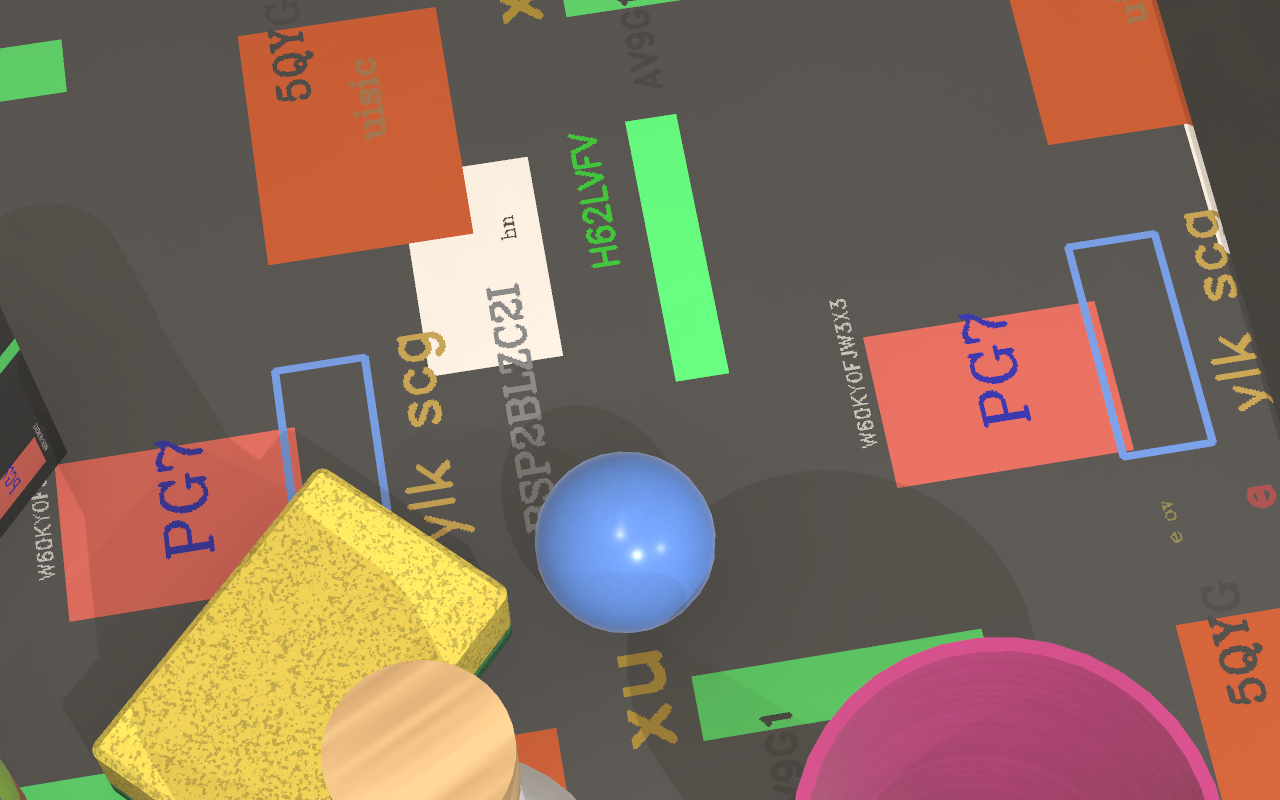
The estimated depth of the spot at (51, 465) from the camera is 712 mm.
Of the spot at (536, 46) and the ball at pixel (625, 542), nearest the camera position is the ball at pixel (625, 542).
Looking through the camera, the sponge at pixel (297, 650) is about 665 mm away.
The distance between the camera and the spot at (945, 646) comes out to 590 mm.
